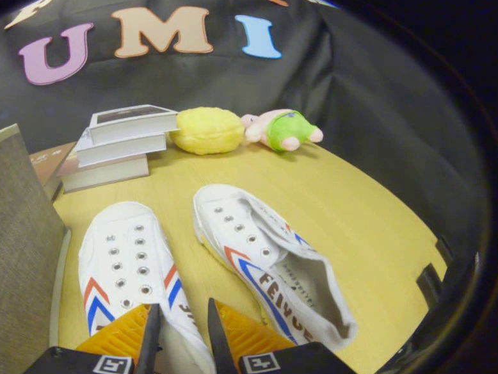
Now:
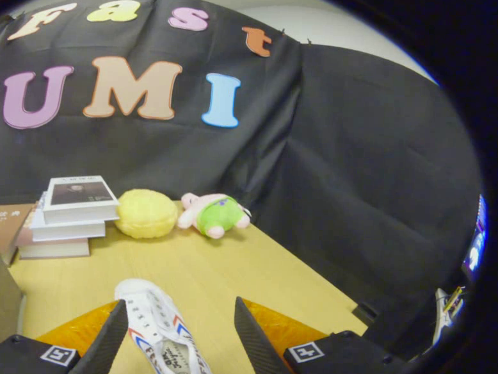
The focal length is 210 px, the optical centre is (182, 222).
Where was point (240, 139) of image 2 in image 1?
[287, 69]
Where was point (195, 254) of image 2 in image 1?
[272, 167]
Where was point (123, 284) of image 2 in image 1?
[202, 191]
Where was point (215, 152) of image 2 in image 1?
[264, 80]
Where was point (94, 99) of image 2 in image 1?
[124, 42]
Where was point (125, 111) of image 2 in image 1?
[160, 48]
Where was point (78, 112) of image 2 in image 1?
[109, 56]
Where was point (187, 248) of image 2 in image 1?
[261, 162]
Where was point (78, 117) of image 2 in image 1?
[110, 61]
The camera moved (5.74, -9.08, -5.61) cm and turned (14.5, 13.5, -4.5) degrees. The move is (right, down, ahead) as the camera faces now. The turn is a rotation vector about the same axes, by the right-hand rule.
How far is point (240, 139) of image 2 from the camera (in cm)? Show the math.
In image 1: (287, 69)
Lens distortion: too large to triangulate
Estimated depth ≈ 80.7 cm
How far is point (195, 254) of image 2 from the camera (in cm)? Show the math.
In image 1: (272, 167)
Lens distortion: too large to triangulate
Estimated depth ≈ 47.0 cm
